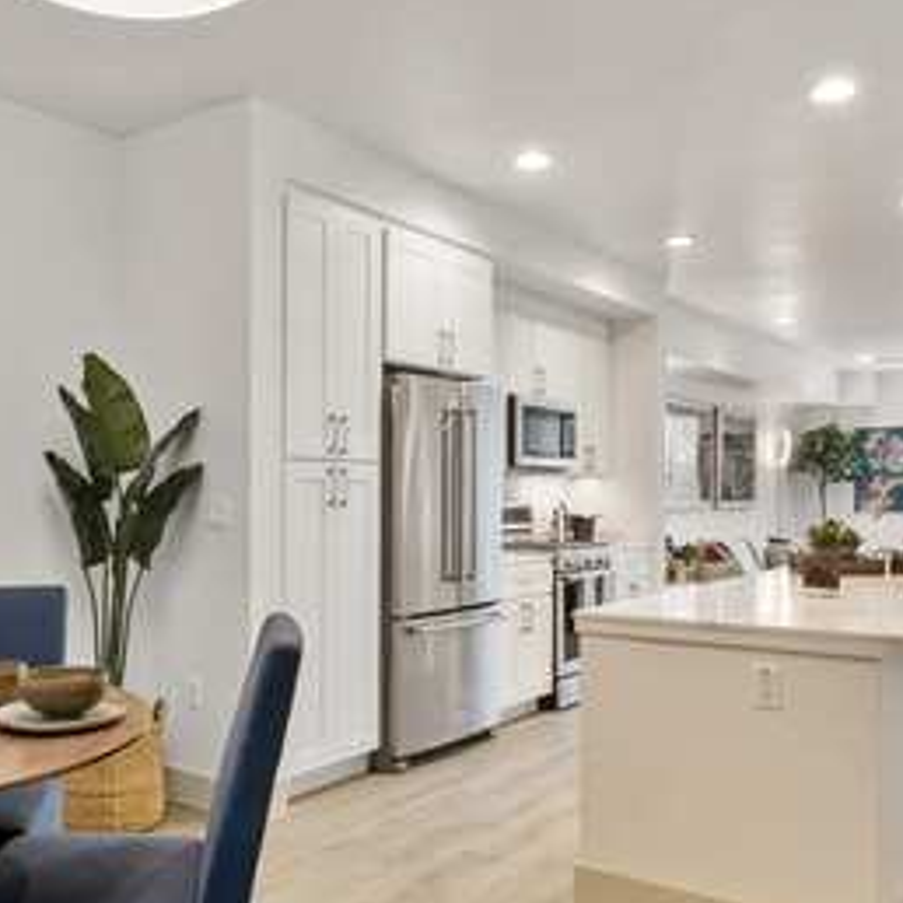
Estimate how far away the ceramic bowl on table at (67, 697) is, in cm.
199.1
